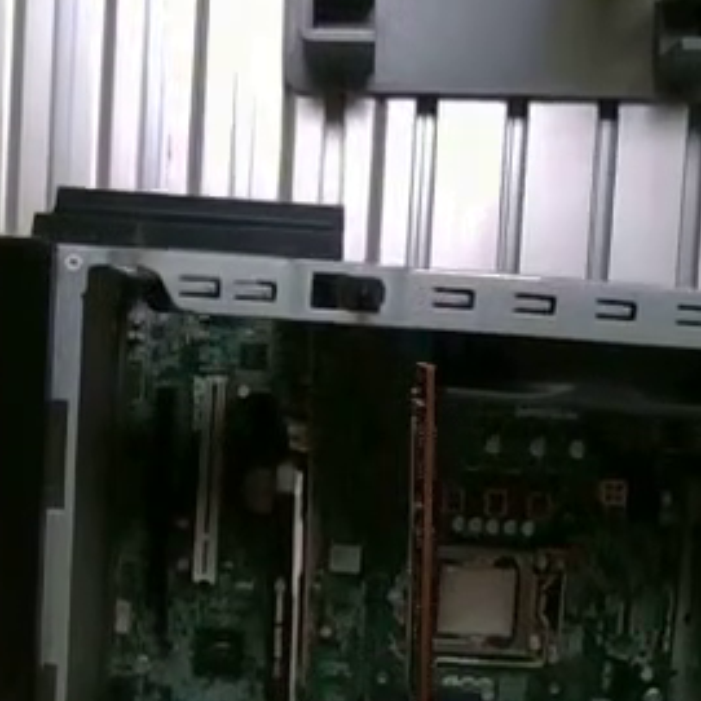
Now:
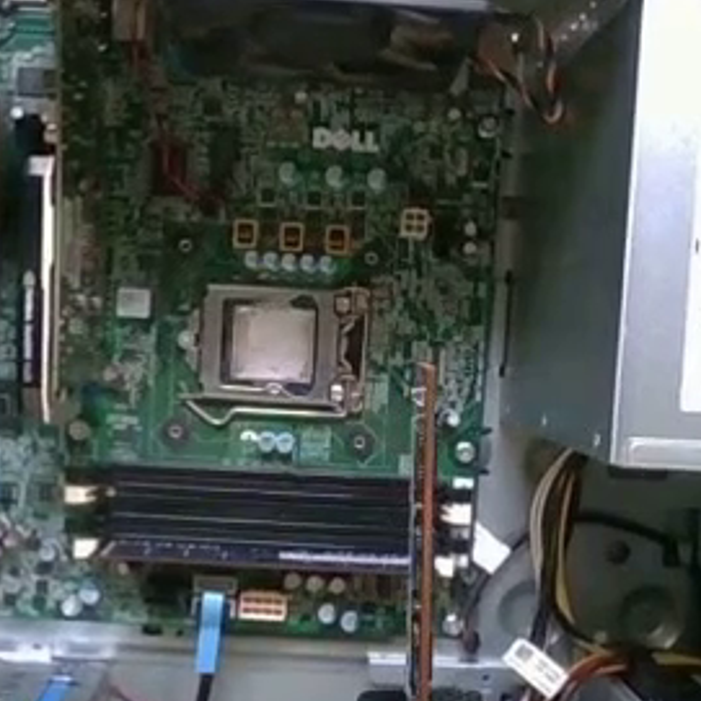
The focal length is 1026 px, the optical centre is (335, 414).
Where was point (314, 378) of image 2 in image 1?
[514, 632]
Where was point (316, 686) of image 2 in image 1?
out of view
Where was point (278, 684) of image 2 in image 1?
out of view
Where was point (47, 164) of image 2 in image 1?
[297, 480]
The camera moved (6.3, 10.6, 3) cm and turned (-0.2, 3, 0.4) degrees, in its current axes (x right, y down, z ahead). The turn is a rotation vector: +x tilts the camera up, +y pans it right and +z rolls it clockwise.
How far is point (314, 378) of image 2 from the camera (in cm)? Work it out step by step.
In image 1: (514, 632)
Lens distortion: small
Corrected for the turn = (514, 632) rotated by (0.2, -3, -0.4) degrees = (460, 626)
Shift in y = 626 - 378 = 248 px
Pixels from centre = 626 - 414 = 212 px
Depth = (focal length * move down - pixels from centre * move ahead) / shift = (1026 * 10.6 - 212 * 3) / 248 = (10875.6 - 636) / 248 = 10239.6 / 248 = 41.3 cm
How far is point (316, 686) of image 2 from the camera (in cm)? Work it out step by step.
In image 1: out of view, so can't triangulate
Estimated depth ~ 44.3 cm
